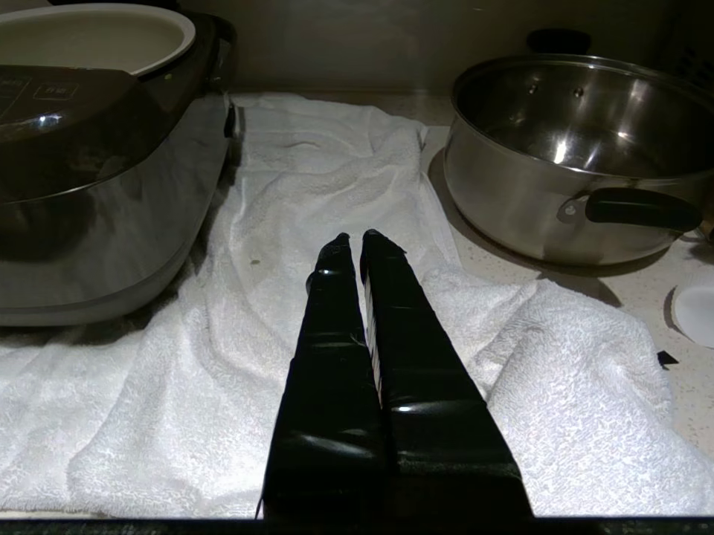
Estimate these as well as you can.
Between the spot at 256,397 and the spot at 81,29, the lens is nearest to the spot at 256,397.
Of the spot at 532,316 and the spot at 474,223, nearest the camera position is the spot at 532,316.
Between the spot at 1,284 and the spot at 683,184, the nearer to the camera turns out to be the spot at 1,284.
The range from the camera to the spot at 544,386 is 11.0 inches.
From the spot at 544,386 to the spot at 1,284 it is 13.6 inches.
